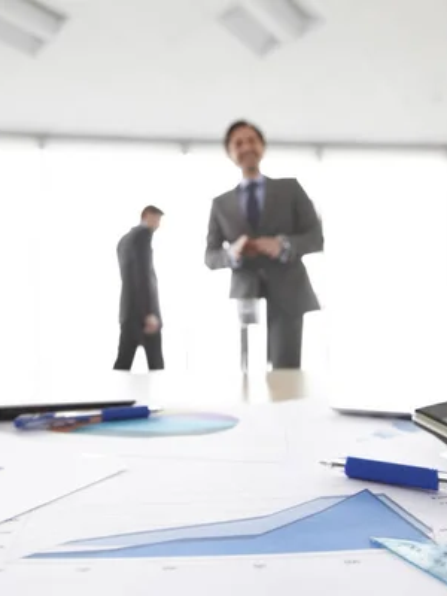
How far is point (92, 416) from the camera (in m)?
0.607
